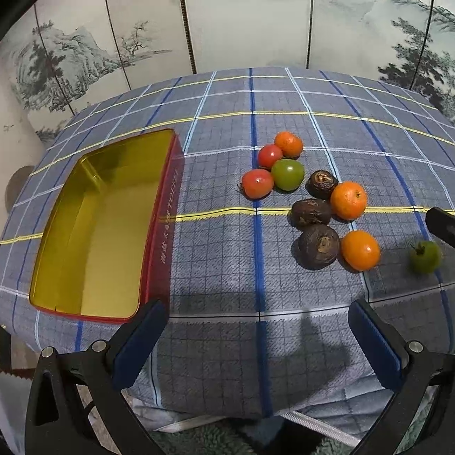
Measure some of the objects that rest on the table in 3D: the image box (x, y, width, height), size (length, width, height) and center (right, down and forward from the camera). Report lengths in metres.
dark brown dried fruit: [297, 224, 44, 46], [0.039, 0.031, 0.031], [0.080, 0.021, 0.178] m
red tomato: [241, 169, 33, 30], [0.033, 0.025, 0.027], [0.032, -0.044, 0.228] m
green tomato: [271, 159, 33, 32], [0.034, 0.026, 0.031], [0.065, -0.054, 0.226] m

